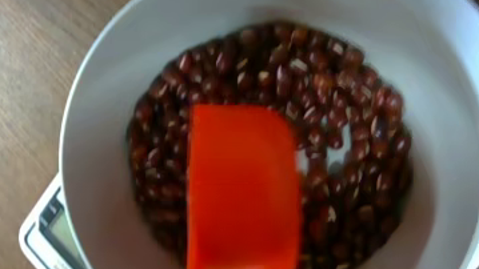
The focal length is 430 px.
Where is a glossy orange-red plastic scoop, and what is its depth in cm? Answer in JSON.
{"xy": [243, 165], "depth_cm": 10.8}
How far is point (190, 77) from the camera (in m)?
0.15
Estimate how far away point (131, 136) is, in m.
0.16
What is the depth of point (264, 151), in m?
0.11
